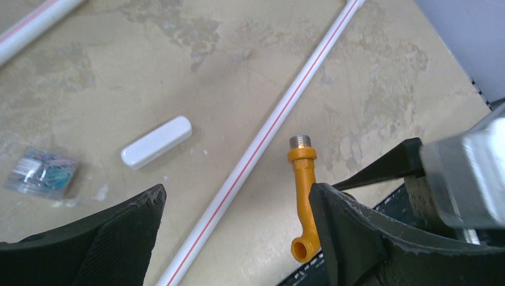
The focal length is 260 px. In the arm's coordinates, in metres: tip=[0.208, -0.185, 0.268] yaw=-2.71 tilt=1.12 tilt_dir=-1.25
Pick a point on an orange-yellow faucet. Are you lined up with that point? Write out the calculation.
Orange-yellow faucet: at (305, 244)
Going straight down, the gripper lands at: (210, 206)
Offset right in the picture ≈ 0.064 m
Offset up in the picture ≈ -0.036 m
Picture right, in the arm's axes = (cos(yaw), sin(yaw)) = (cos(-2.71), sin(-2.71)) = (-0.908, -0.418)
Picture up, in the arm's axes = (-sin(yaw), cos(yaw)) = (0.418, -0.908)
Move = offset right × picture right + offset up × picture up = 0.064 × (-0.908, -0.418) + (-0.036) × (0.418, -0.908) = (-0.073, 0.006) m
Target = tip + move = (0.208, -0.185) + (-0.073, 0.006) = (0.135, -0.179) m
Distance to move = √((-0.073)² + 0.006²) = 0.073 m
Lined up (within 0.02 m)? 0.073 ≥ 0.02, so no
